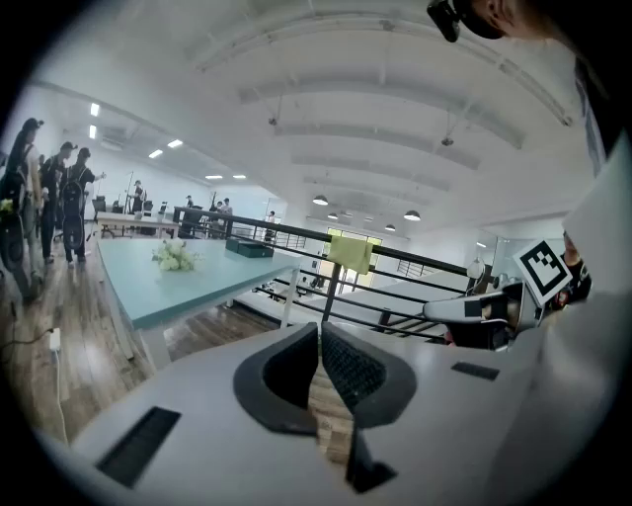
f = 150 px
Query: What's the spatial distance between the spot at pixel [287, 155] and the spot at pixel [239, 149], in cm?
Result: 206.9 cm
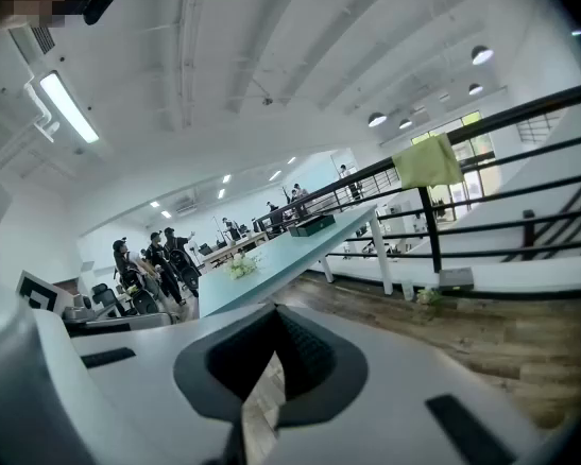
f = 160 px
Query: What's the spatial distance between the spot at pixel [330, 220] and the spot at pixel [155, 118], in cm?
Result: 341.5 cm
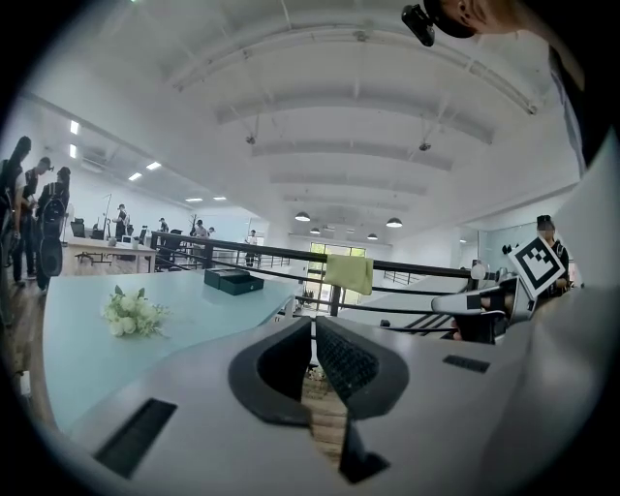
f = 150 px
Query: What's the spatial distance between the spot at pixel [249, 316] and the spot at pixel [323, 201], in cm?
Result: 558.9 cm
